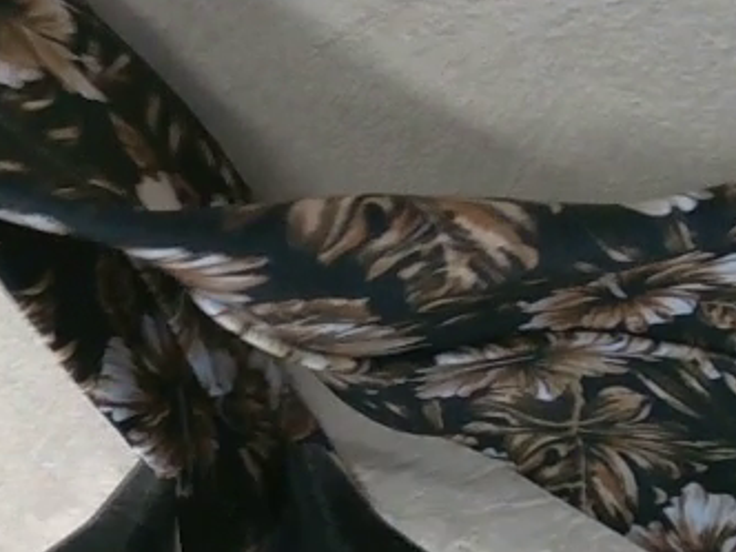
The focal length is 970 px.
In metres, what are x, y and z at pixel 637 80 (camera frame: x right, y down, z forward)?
(0.030, -0.022, 0.117)

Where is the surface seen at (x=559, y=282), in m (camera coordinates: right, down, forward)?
(0.022, 0.001, 0.115)

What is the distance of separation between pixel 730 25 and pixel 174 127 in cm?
6.5

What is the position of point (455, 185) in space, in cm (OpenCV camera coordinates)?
(1.1, -1.1, 12.9)

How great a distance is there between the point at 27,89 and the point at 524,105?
59 millimetres

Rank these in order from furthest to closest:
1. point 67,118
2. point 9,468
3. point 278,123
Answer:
point 9,468 → point 278,123 → point 67,118

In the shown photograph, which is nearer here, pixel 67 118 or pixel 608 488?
pixel 67 118

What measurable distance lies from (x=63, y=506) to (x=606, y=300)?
0.113 m

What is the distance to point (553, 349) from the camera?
4.87 inches

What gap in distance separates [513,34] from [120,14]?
0.167ft

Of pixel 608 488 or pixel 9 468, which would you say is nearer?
pixel 608 488

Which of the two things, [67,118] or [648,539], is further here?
[648,539]

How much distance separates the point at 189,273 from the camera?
0.108 metres

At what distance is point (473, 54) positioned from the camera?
0.120 m

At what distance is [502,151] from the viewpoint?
12.5 centimetres

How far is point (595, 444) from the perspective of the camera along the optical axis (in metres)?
0.130

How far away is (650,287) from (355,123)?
0.137ft

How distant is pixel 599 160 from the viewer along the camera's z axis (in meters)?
0.123

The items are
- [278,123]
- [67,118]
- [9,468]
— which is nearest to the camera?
[67,118]

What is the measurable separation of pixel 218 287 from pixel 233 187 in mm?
26

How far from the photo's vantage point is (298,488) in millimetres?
123

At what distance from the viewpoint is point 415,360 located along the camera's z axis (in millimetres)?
125

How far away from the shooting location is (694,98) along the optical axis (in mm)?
117
